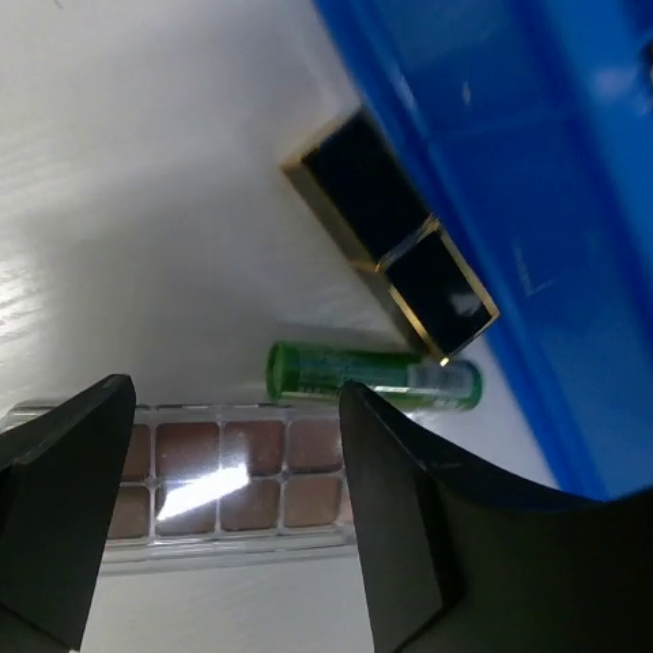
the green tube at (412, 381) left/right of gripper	right
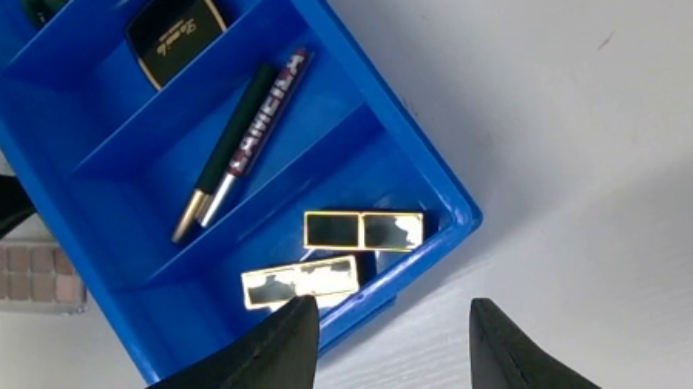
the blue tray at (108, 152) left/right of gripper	left
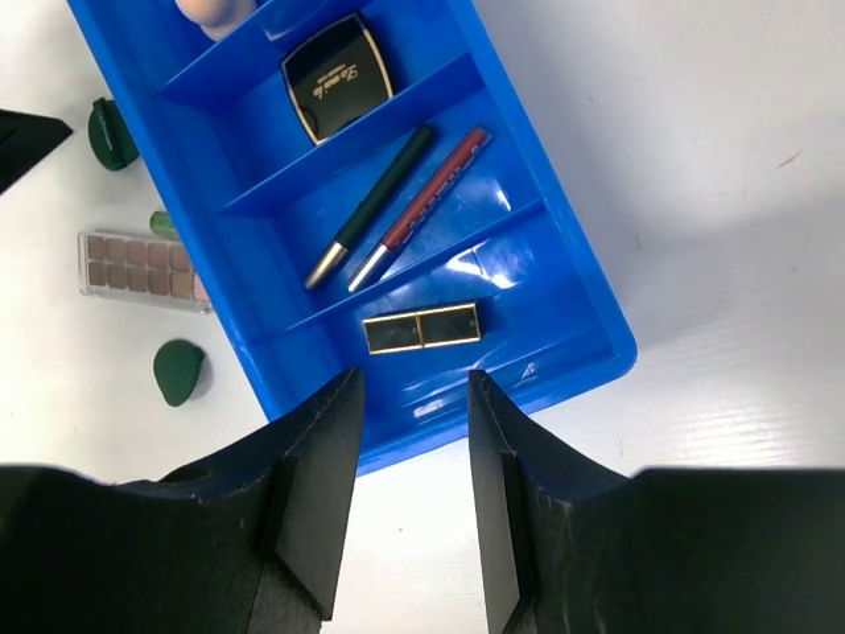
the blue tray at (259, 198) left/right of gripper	left
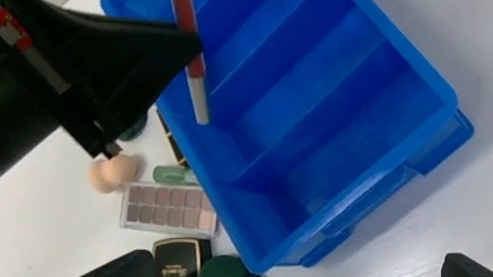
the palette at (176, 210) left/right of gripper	left
